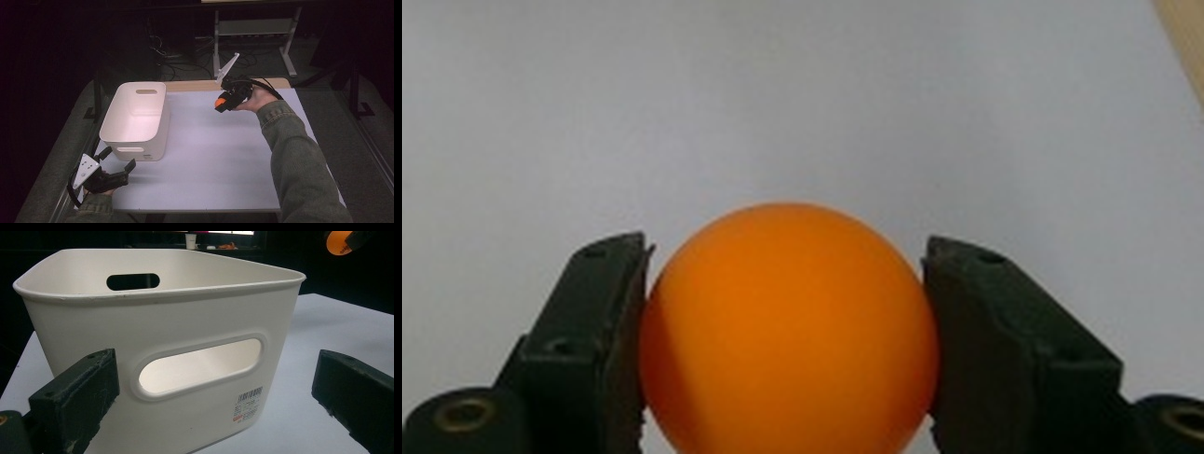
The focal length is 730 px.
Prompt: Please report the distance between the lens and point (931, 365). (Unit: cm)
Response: 9.3 centimeters from the camera.

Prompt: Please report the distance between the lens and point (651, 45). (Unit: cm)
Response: 29.3 centimeters from the camera.

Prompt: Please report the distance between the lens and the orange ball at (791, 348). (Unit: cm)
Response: 8.4 centimeters from the camera.

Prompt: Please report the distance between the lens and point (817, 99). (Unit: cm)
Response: 30.3 centimeters from the camera.

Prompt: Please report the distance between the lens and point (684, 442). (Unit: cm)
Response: 8.8 centimeters from the camera.

